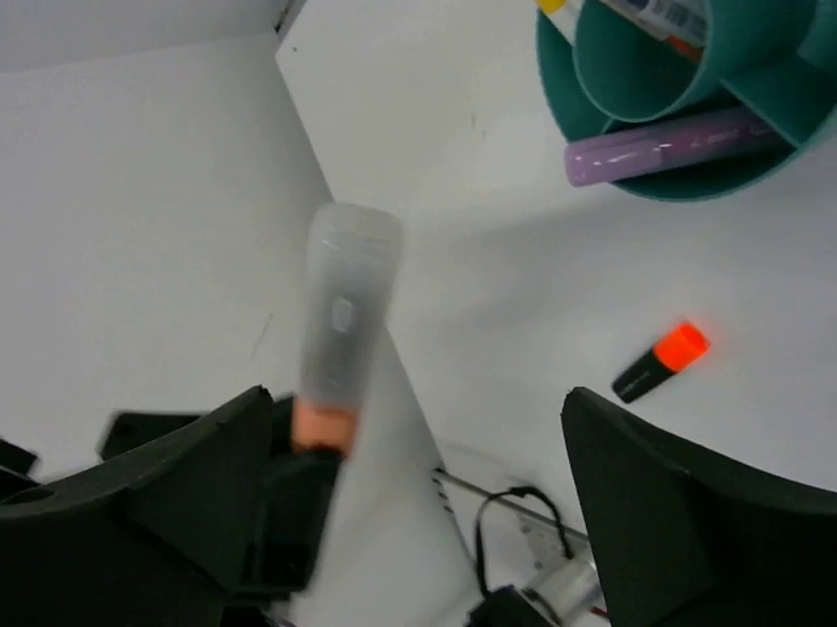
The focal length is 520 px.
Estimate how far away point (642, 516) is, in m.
0.095
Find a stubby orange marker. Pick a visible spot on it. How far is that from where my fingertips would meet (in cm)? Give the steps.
Where the fingertips would meet: pixel (418, 394), depth: about 14.9 cm
Stubby orange marker: pixel (684, 345), depth: about 37.4 cm
Forward = object depth - fingertip depth = 37.4 - 14.9 = 22.5 cm
Right of the fingertips: about 19.0 cm
Down from the fingertips: about -0.3 cm
Distance = sqrt(forward^2 + right^2 + down^2) = sqrt(22.5^2 + 19.0^2 + (-0.3)^2) = 29.5 cm
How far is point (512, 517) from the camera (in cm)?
72.5
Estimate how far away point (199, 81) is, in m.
0.740
